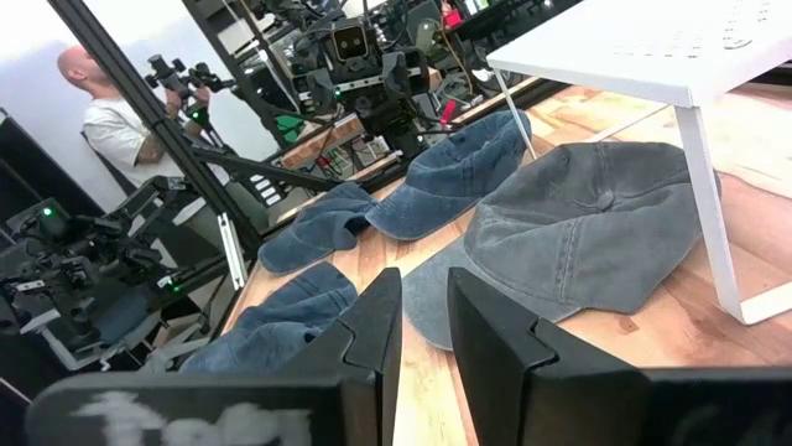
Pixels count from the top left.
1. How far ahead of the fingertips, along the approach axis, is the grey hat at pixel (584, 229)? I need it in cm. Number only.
17
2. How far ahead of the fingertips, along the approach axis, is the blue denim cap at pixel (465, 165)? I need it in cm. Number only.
40
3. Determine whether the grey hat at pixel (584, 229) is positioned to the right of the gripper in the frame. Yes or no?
yes
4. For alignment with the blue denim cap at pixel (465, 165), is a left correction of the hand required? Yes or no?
no
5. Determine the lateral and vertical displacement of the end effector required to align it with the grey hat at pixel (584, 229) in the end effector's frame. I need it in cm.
13 to the right and 5 down
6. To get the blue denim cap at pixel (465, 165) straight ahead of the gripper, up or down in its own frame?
down
